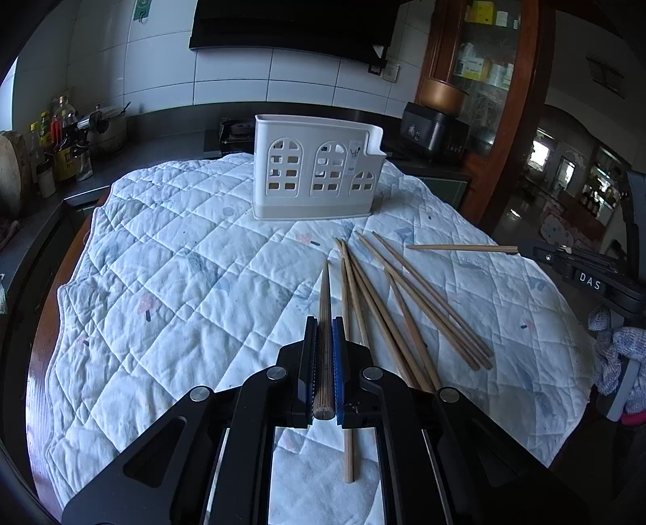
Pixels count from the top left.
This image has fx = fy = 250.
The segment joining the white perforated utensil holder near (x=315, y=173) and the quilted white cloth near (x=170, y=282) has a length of 9.3 inches.
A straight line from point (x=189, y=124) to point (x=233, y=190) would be 29.6 inches long.
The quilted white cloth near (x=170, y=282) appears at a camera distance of 9.3 inches.
